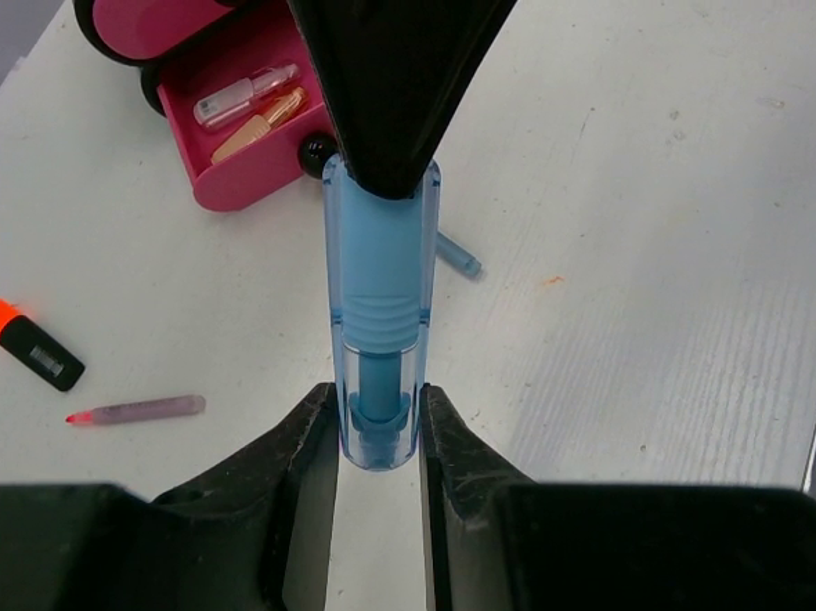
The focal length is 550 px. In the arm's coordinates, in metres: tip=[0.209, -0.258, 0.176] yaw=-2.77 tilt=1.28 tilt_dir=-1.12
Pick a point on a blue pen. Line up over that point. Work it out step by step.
Blue pen: at (381, 241)
Where the gripper would land: (380, 397)
Error right in the picture ≈ 0.010 m
Error up in the picture ≈ 0.027 m
Picture right, in the arm's axes = (cos(yaw), sin(yaw)) = (cos(-2.77), sin(-2.77)) = (-0.932, -0.363)
Picture up, in the arm's axes = (-sin(yaw), cos(yaw)) = (0.363, -0.932)
Move = error right * picture right + error up * picture up = 0.010 * (-0.932, -0.363) + 0.027 * (0.363, -0.932) = (0.000, -0.029) m
Target = tip + move = (0.209, -0.258) + (0.000, -0.029) = (0.209, -0.287) m
Length of the move = sqrt(0.000^2 + (-0.029)^2) = 0.029 m
Lined up before the move (within 0.02 m)? 0.029 >= 0.02, so no
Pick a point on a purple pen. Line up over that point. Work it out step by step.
Purple pen: at (179, 407)
Where the gripper would land: (380, 397)
Error right in the picture ≈ -0.182 m
Error up in the picture ≈ 0.048 m
Picture right, in the arm's axes = (cos(yaw), sin(yaw)) = (cos(-2.77), sin(-2.77)) = (-0.932, -0.363)
Picture up, in the arm's axes = (-sin(yaw), cos(yaw)) = (0.363, -0.932)
Move = error right * picture right + error up * picture up = -0.182 * (-0.932, -0.363) + 0.048 * (0.363, -0.932) = (0.187, 0.021) m
Target = tip + move = (0.209, -0.258) + (0.187, 0.021) = (0.396, -0.237) m
Length of the move = sqrt(0.187^2 + 0.021^2) = 0.188 m
Lined up before the move (within 0.02 m)? 0.188 >= 0.02, so no
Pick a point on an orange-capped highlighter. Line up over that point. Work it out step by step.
Orange-capped highlighter: at (15, 332)
Where the gripper would land: (380, 397)
Error right in the picture ≈ -0.323 m
Error up in the picture ≈ 0.110 m
Picture right, in the arm's axes = (cos(yaw), sin(yaw)) = (cos(-2.77), sin(-2.77)) = (-0.932, -0.363)
Picture up, in the arm's axes = (-sin(yaw), cos(yaw)) = (0.363, -0.932)
Move = error right * picture right + error up * picture up = -0.323 * (-0.932, -0.363) + 0.110 * (0.363, -0.932) = (0.341, 0.015) m
Target = tip + move = (0.209, -0.258) + (0.341, 0.015) = (0.550, -0.243) m
Length of the move = sqrt(0.341^2 + 0.015^2) = 0.341 m
Lined up before the move (within 0.02 m)? 0.341 >= 0.02, so no
